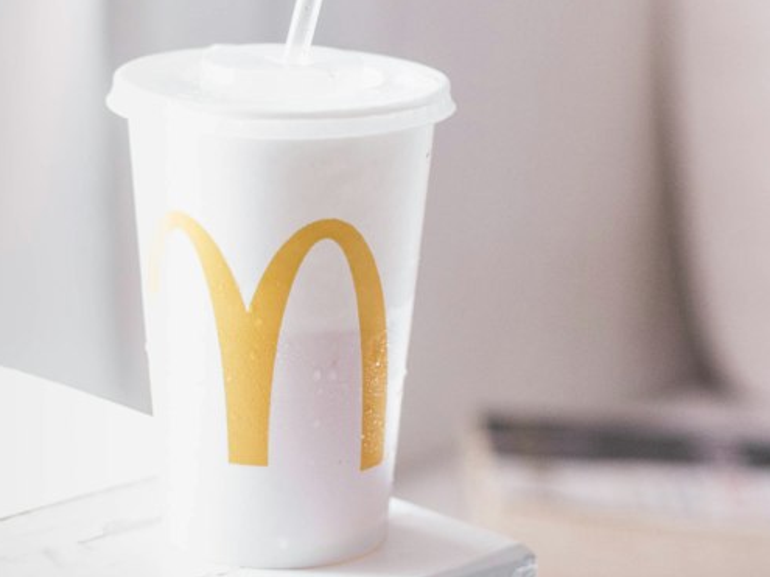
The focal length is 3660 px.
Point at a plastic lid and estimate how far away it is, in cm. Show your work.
Position in the image: (285, 89)
Edge pixels: (115, 81), (448, 95)
Apparent span = √((448 − 115)² + (95 − 81)²) = 333 px
Actual span ≈ 9.1 cm
Depth = focal length × actual span ÷ apparent span = 3660 × 9.1 ÷ 333 = 100.0 cm
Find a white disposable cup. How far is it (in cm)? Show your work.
Position in the image: (279, 290)
Edge pixels: (279, 47), (279, 560)
Apparent span = 560 − 47 = 513 px
Actual span ≈ 13.9 cm
Depth = focal length × actual span ÷ apparent span = 3660 × 13.9 ÷ 513 = 99.2 cm
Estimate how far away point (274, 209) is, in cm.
97.4
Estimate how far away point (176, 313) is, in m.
1.00
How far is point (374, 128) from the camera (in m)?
0.98
